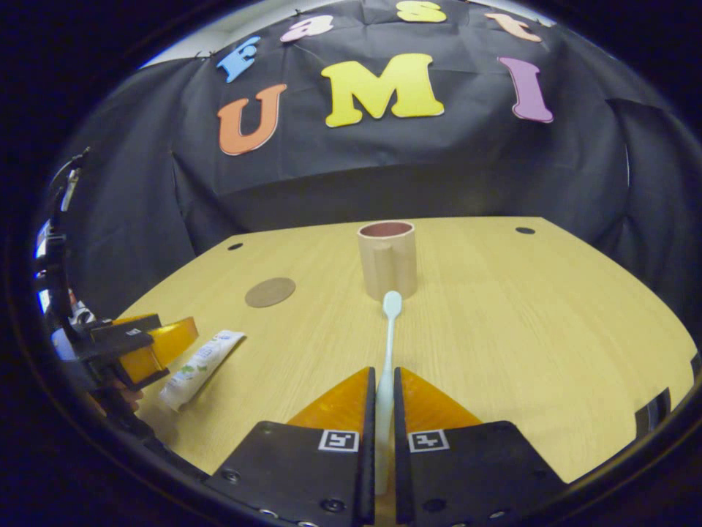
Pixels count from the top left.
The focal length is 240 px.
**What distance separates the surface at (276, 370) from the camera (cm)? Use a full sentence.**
The range from the camera to the surface at (276, 370) is 20.9 cm.

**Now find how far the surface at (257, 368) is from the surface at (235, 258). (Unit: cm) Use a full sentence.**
The real-world distance between the surface at (235, 258) and the surface at (257, 368) is approximately 42.8 cm.

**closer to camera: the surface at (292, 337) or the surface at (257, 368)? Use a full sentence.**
Of the surface at (292, 337) and the surface at (257, 368), the lower depth value goes to the surface at (257, 368).

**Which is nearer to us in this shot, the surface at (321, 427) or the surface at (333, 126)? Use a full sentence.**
Of the surface at (333, 126) and the surface at (321, 427), the one nearer the lens is the surface at (321, 427).

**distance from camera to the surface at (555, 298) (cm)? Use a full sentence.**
The distance between the camera and the surface at (555, 298) comes out to 21.2 cm.

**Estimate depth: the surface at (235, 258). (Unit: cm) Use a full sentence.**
The range from the camera to the surface at (235, 258) is 56.2 cm.

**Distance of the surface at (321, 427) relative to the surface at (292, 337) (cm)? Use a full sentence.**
Measured in 3D, the distance from the surface at (292, 337) to the surface at (321, 427) is 18.7 cm.

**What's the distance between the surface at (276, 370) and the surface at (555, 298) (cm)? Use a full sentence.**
The distance from the surface at (276, 370) to the surface at (555, 298) is 34.7 cm.

